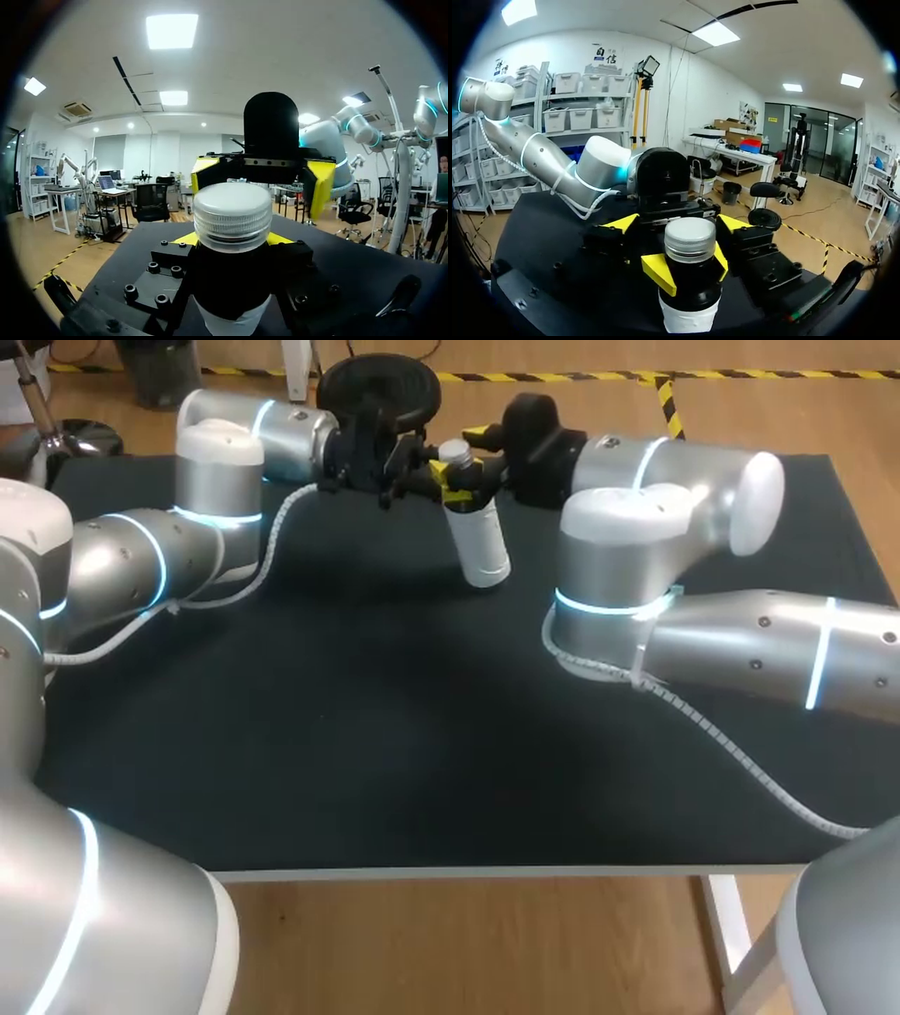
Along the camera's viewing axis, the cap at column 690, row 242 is 7cm out.
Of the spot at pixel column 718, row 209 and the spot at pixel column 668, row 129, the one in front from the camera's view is the spot at pixel column 718, row 209.
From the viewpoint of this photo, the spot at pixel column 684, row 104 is 262cm away.
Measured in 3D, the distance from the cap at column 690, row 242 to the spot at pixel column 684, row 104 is 281cm.
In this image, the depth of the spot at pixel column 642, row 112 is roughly 215cm.
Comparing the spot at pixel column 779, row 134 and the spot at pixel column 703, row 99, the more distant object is the spot at pixel column 779, row 134.
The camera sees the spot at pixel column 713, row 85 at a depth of 294cm.
